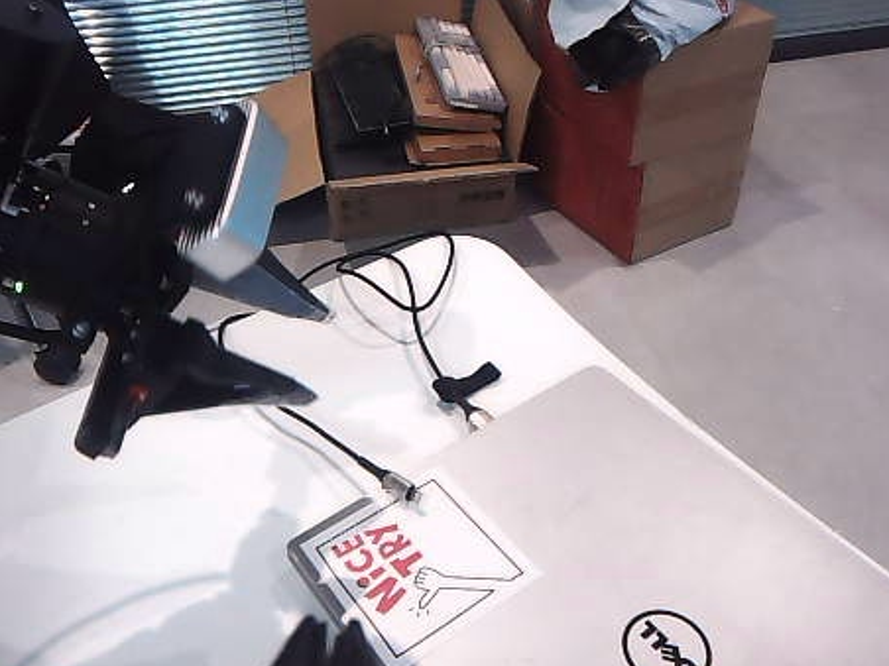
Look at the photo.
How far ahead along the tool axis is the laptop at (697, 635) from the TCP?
approx. 22.0 cm
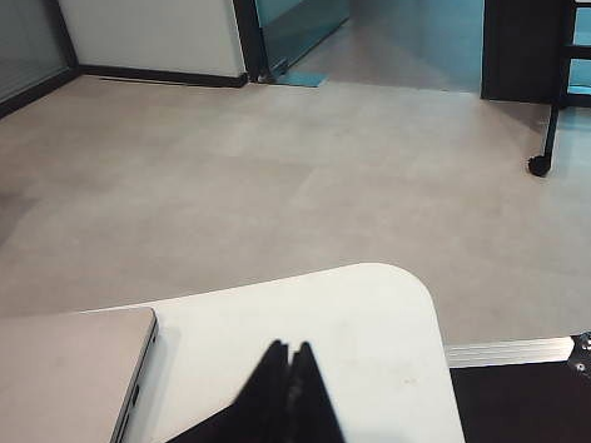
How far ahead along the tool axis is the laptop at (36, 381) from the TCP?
approx. 16.2 cm
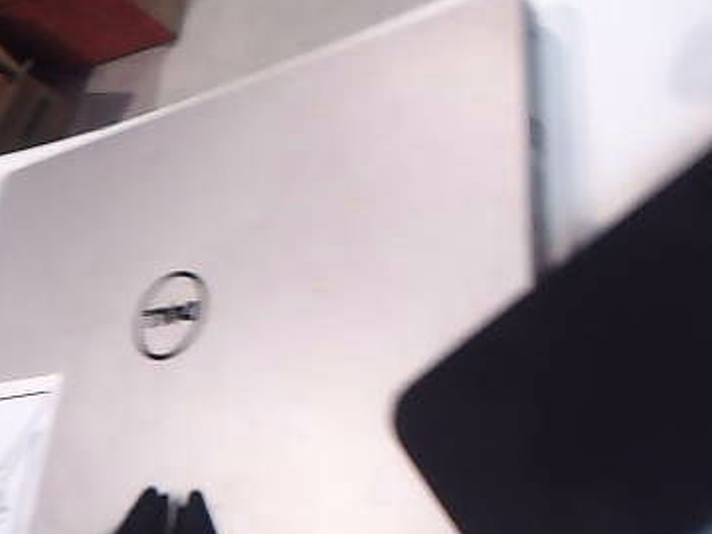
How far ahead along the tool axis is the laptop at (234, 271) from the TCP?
approx. 23.7 cm
